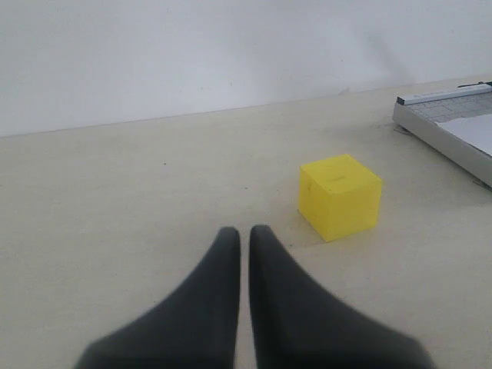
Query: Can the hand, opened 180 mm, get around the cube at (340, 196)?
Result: Yes.
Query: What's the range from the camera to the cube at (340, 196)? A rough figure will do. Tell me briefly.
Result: The estimated depth of the cube at (340, 196) from the camera is 361 mm.
